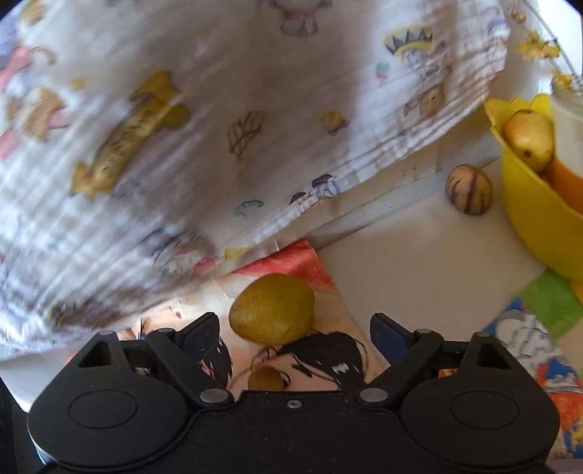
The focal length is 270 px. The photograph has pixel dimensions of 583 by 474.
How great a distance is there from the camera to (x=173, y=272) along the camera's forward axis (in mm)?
177

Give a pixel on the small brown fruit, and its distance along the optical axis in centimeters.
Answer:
[266, 378], 17.9 centimeters

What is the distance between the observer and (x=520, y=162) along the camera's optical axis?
132mm

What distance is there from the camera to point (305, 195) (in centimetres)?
18.7

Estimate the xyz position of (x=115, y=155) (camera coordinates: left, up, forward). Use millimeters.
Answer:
(80, 43, 97)

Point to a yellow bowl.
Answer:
(528,218)

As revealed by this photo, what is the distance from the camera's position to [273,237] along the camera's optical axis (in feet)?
0.72

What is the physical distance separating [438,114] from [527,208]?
10.4 centimetres

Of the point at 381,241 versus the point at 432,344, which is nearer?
the point at 432,344

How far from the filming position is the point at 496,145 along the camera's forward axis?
23.0 cm

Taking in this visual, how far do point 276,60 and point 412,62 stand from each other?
88 mm

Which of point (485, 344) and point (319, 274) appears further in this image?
point (319, 274)

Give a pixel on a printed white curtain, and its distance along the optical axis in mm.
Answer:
(218, 128), 120 mm

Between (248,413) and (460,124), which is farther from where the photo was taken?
(460,124)

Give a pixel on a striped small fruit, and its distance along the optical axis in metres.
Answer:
[468,188], 0.212 metres

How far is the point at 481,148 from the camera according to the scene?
0.23 metres

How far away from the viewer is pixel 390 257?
234mm

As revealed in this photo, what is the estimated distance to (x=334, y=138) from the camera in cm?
16.7

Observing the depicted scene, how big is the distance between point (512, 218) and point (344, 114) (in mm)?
180

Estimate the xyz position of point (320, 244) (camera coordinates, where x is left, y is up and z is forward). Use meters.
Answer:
(-0.024, 0.007, 0.254)

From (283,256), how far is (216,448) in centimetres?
20.6
